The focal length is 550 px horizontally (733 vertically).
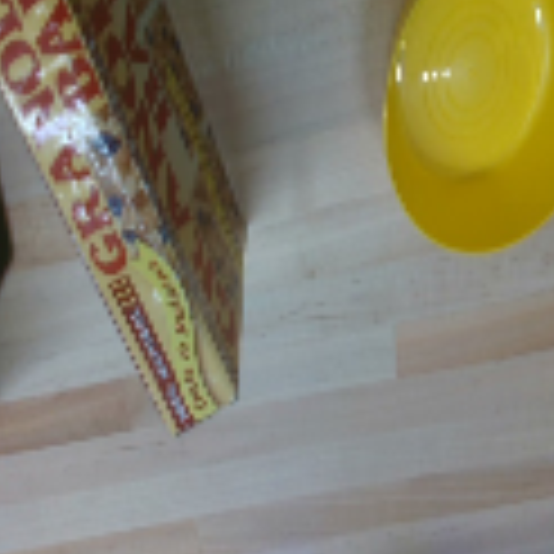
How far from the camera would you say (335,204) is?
35.5 cm

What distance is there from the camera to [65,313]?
382mm

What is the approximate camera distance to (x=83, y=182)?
0.217 metres

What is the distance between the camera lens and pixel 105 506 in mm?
446

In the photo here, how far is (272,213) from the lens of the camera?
0.356m

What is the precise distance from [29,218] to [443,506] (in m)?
0.349

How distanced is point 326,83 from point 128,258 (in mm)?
155

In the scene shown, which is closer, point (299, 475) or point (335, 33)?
point (335, 33)

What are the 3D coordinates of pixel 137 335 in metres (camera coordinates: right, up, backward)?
(-0.060, -0.019, -0.240)

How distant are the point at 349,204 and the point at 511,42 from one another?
0.115m

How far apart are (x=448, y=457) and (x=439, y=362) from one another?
0.226ft

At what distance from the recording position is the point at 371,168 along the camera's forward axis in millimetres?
347

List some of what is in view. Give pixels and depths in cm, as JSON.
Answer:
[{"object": "yellow bowl", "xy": [488, 110], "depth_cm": 33.3}, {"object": "box", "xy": [137, 200], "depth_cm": 22.1}]

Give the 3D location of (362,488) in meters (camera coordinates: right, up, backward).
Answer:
(0.068, -0.126, -0.444)

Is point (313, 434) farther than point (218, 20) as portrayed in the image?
Yes

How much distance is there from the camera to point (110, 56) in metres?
0.224

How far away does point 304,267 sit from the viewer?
14.61 inches
